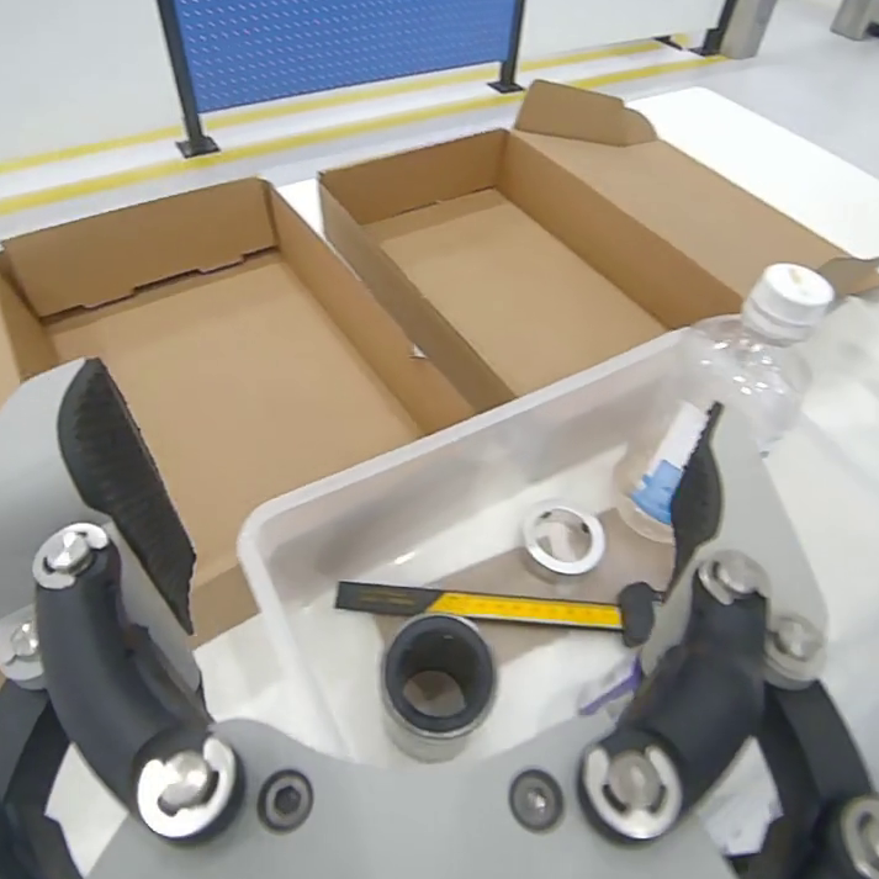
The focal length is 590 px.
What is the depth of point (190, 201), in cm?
46.8
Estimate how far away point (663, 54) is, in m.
3.43
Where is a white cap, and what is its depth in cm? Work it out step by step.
Position in the image: (788, 300)
Endpoints: (769, 336), (807, 268)
Span in pixels = √((807 − 769)² + (336 − 268)²) = 78 px
Actual span ≈ 3.4 cm
Depth = focal length × actual span / span in pixels = 590 × 3.4 / 78 = 25.7 cm
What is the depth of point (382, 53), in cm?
247.8
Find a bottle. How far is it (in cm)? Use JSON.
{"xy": [745, 364], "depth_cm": 28.1}
